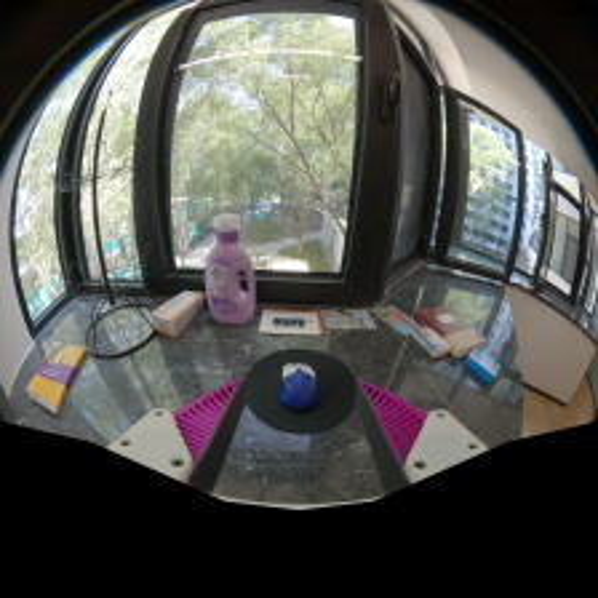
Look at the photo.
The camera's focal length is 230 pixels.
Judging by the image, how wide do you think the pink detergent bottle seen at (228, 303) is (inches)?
4.3 inches
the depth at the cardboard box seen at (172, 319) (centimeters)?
49.8 centimeters
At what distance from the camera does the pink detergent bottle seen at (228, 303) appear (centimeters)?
55.6 centimeters
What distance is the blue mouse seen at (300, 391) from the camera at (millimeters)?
363 millimeters
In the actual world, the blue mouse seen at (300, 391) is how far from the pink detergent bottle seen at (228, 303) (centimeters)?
29.7 centimeters
